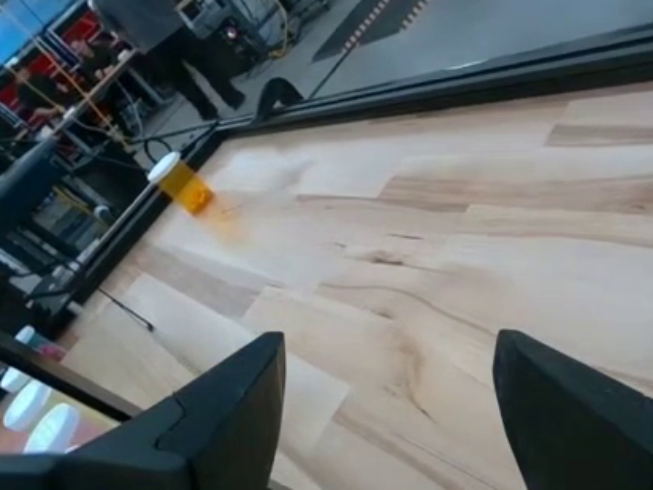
How far is the white cap at x=49, y=438 displaced sideways from the gripper fingers? Reply in plain English.
The TCP must translate sideways to align with the white cap at x=49, y=438, by 0.159 metres left.

How far forward of the tool tip is the white cap at x=49, y=438, along the tool axis? Reply in plain English.
The approach-axis offset between the TCP and the white cap at x=49, y=438 is 0.115 metres.

